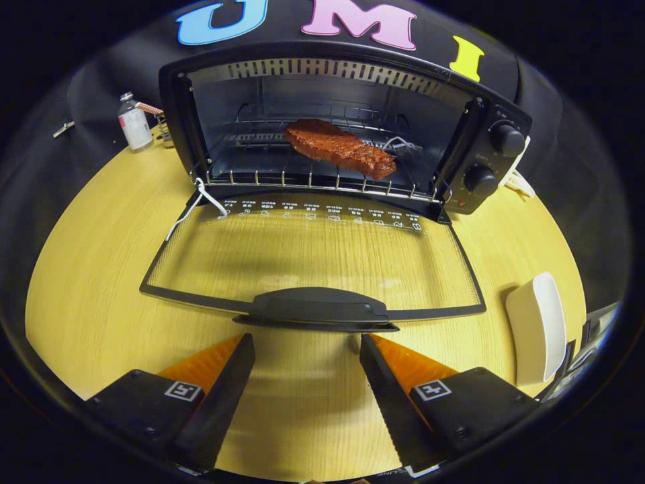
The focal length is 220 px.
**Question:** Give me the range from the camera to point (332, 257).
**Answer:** Approx. 197 millimeters

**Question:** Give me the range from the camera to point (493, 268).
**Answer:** Approx. 213 millimeters

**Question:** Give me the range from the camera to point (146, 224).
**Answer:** Approx. 202 millimeters

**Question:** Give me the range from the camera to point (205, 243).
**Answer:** Approx. 194 millimeters

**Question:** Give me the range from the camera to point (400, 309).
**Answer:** Approx. 164 millimeters

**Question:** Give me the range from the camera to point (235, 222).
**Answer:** Approx. 212 millimeters

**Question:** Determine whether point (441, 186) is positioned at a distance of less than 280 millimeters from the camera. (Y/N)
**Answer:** Y

